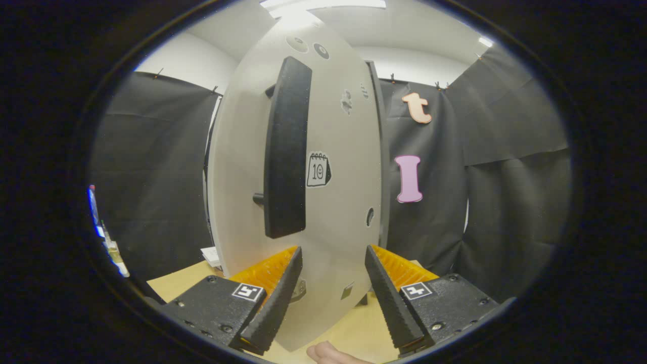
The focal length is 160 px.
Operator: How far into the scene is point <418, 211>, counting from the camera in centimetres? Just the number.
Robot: 82.5
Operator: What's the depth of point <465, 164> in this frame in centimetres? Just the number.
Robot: 74.9
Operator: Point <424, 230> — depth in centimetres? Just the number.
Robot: 81.6
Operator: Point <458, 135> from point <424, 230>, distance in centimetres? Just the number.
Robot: 73.8
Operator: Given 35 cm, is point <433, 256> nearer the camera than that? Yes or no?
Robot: No.
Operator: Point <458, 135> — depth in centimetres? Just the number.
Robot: 75.5
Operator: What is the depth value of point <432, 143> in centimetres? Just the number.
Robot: 80.0
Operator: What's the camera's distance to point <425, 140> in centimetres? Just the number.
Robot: 81.0
